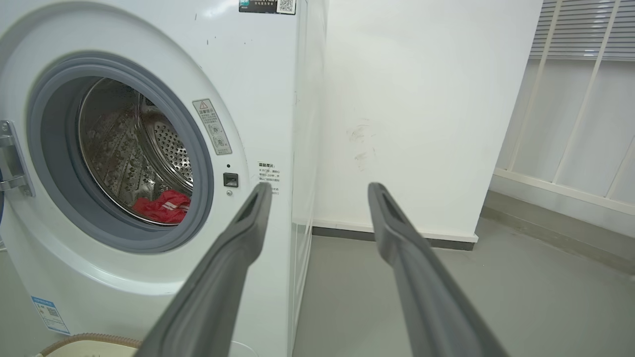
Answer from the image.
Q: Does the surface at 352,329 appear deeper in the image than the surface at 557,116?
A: no
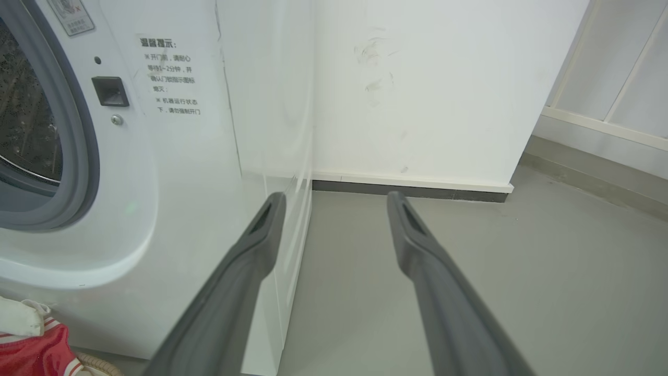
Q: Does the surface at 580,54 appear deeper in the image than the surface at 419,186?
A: yes
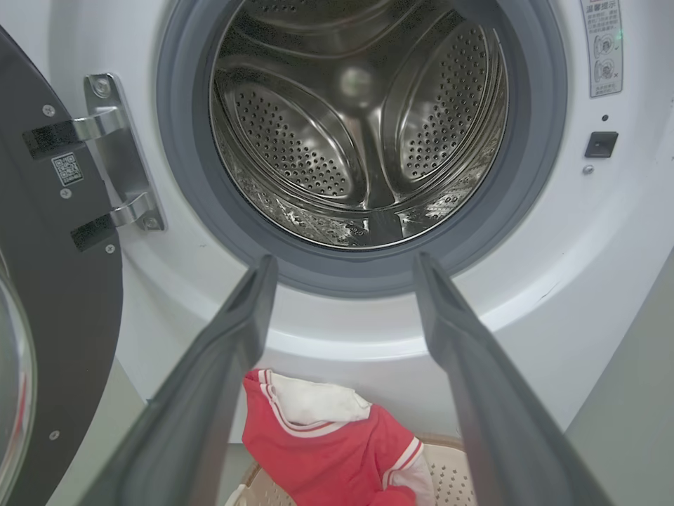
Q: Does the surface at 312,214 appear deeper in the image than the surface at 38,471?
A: yes
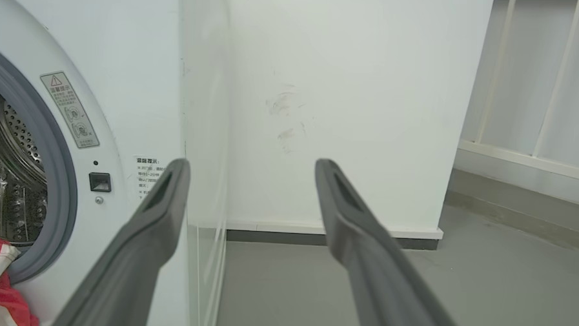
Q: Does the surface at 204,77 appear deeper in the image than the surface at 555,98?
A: no
